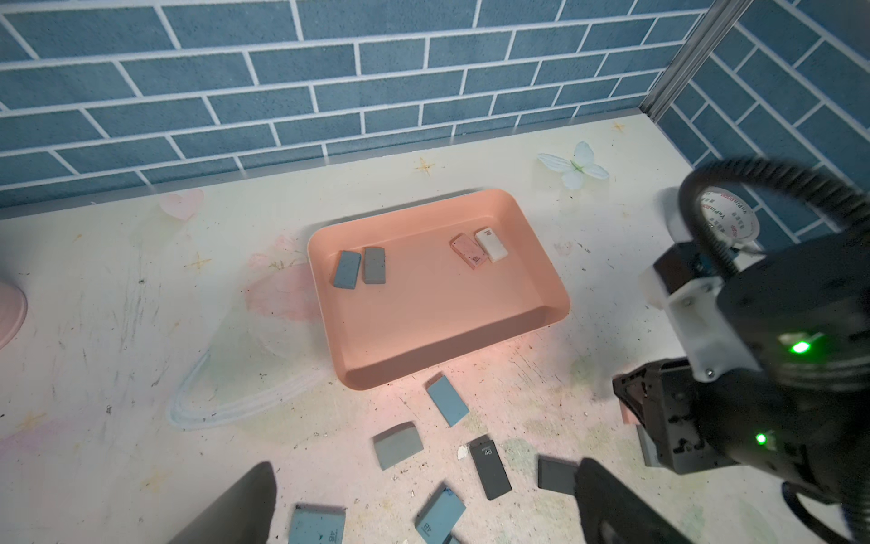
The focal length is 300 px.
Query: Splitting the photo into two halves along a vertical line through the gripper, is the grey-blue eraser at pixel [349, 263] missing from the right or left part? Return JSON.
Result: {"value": "right"}
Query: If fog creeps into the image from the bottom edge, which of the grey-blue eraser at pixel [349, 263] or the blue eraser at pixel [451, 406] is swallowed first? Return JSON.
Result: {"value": "the blue eraser"}
